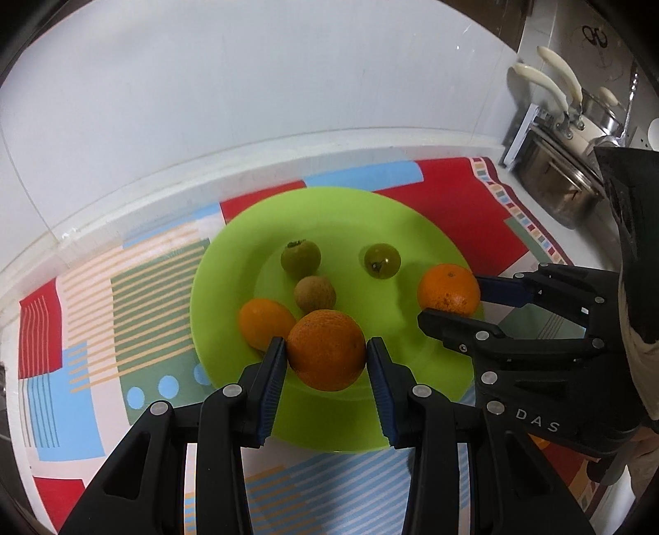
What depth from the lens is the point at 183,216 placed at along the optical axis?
7.84 inches

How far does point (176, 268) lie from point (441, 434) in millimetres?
208

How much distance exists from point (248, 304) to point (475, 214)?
0.279 meters

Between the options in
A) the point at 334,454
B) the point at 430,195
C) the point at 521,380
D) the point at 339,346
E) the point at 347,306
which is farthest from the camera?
the point at 430,195

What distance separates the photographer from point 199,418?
0.216 feet

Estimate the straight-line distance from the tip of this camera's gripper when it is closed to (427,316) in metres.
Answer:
0.060

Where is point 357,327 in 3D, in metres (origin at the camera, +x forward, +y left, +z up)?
(0.113, -0.014, -0.022)

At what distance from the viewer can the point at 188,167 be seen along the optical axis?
0.605 feet

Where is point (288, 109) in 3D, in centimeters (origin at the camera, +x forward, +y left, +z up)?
(18.8, 3.4, 15.3)

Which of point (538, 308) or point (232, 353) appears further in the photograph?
point (538, 308)

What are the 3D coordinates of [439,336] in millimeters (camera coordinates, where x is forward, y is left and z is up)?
(133, -65, -33)

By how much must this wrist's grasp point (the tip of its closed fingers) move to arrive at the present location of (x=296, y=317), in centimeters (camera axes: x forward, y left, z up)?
(3.9, 2.0, 0.9)

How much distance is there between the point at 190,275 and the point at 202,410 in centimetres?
14.5

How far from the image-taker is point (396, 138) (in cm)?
26.2

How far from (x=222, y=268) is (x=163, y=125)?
131mm

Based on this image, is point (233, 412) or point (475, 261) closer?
point (233, 412)

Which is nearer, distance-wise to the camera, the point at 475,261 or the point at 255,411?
the point at 255,411

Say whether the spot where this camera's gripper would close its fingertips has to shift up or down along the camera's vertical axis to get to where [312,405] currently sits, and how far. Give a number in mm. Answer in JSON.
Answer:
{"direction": "down", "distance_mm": 37}

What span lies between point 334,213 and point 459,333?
148mm

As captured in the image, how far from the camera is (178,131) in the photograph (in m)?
0.155

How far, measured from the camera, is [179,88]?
12.5 cm

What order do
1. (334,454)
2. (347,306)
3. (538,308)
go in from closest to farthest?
(334,454)
(347,306)
(538,308)

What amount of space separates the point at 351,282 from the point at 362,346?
0.281ft

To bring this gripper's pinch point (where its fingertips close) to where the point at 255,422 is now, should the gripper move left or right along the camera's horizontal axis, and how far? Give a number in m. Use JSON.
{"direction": "left", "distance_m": 0.021}

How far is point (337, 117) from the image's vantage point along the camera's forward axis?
0.713 ft

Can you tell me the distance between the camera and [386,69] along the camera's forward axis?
18.5 centimetres

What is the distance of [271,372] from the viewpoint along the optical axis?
0.290 feet
